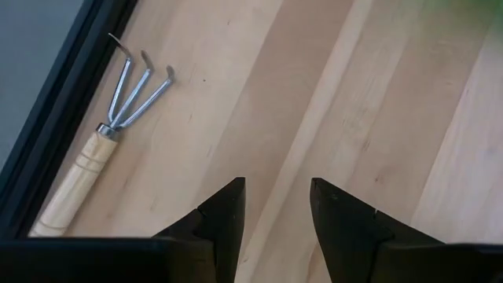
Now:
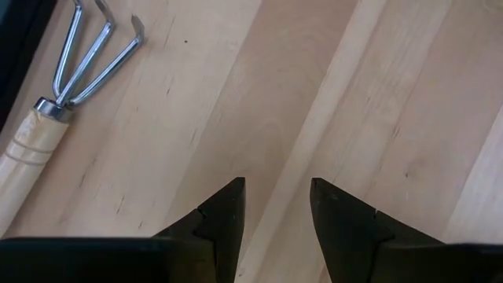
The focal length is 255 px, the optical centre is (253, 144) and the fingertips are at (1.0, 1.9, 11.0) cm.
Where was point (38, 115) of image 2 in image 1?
[98, 136]
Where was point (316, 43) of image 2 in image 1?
[301, 80]
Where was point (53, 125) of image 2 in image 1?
[108, 143]
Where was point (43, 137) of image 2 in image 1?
[100, 152]
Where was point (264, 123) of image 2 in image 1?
[263, 140]
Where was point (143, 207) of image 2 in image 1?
[170, 206]
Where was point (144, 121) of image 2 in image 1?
[172, 139]
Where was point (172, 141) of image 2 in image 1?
[193, 155]
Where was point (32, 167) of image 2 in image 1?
[92, 174]
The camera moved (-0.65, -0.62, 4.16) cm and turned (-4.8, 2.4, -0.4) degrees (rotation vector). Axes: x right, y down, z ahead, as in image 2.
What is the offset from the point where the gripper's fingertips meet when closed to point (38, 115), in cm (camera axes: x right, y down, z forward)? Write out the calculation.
Match in image 1: (98, 136)
Lens distortion: small
Without the rotation = (98, 136) rotated by (4.8, -2.4, 0.4) degrees = (82, 113)
Parallax in x = 82 − 38 = 44 px
Pixels from centre = 82 − 253 = -171 px
Depth = (focal length × move right − pixels from centre × move ahead) / parallax = (255 × (-0.65) − (-171) × 4.16) / 44 = (-165.75 − (-711.36)) / 44 = 545.61 / 44 = 12.4 cm
Right of the camera = (x − centre x) × depth / focal length = (38 − 253) × 12.4 / 255 = -10.5 cm
Down from the camera = (y − centre y) × depth / focal length = (115 − 144) × 12.4 / 255 = -1.4 cm
From the fingertips = (right, down, depth) − fingertips = (-10.5, -1.4, 12.4) − (1.0, 1.9, 11.0) = (-11.5, -3.3, 1.4) cm
Would the fingertips close on that exact spot? no
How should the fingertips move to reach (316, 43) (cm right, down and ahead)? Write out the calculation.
Match in image 1: (301, 80)
Lens distortion: small
Without the rotation = (301, 80) rotated by (4.8, -2.4, 0.4) degrees = (292, 58)
Parallax in x = 292 − 316 = -24 px
Pixels from centre = 292 − 253 = 39 px
Depth = (focal length × move right − pixels from centre × move ahead) / parallax = (255 × (-0.65) − 39 × 4.16) / (-24) = (-165.75 − 162.24) / (-24) = -327.99 / (-24) = 13.7 cm
Right of the camera = (x − centre x) × depth / focal length = (316 − 253) × 13.7 / 255 = 3.4 cm
Down from the camera = (y − centre y) × depth / focal length = (43 − 144) × 13.7 / 255 = -5.4 cm
From the fingertips = (right, down, depth) − fingertips = (3.4, -5.4, 13.7) − (1.0, 1.9, 11.0) = (2.4, -7.3, 2.7) cm
Would the fingertips close on that exact spot? no
